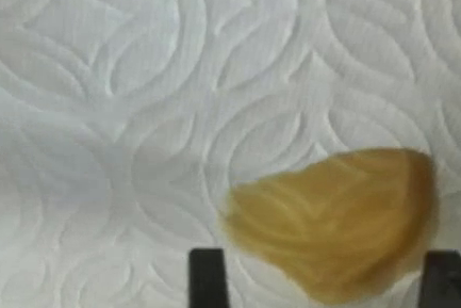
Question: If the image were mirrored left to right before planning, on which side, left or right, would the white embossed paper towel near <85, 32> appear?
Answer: Right

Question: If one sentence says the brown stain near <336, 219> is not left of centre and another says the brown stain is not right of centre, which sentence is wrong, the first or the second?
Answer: The second

